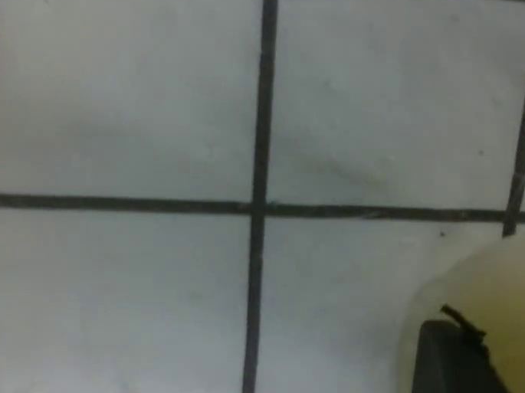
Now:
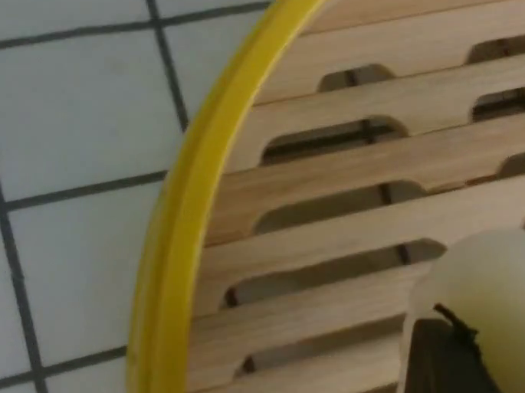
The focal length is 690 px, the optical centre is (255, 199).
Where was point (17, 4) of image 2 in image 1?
out of view
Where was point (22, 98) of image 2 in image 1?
out of view
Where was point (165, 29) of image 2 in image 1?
out of view
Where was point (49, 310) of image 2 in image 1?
out of view
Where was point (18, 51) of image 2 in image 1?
out of view
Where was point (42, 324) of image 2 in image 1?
out of view
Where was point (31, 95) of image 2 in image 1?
out of view
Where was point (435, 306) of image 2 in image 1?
on the gripper
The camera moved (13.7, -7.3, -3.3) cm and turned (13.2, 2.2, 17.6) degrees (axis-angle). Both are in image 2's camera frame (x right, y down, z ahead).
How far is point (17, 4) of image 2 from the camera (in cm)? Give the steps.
In image 1: out of view, so can't triangulate
Depth by eye: about 18.8 cm
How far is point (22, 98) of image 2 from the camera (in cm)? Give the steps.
In image 1: out of view, so can't triangulate
Depth by eye: about 18.3 cm
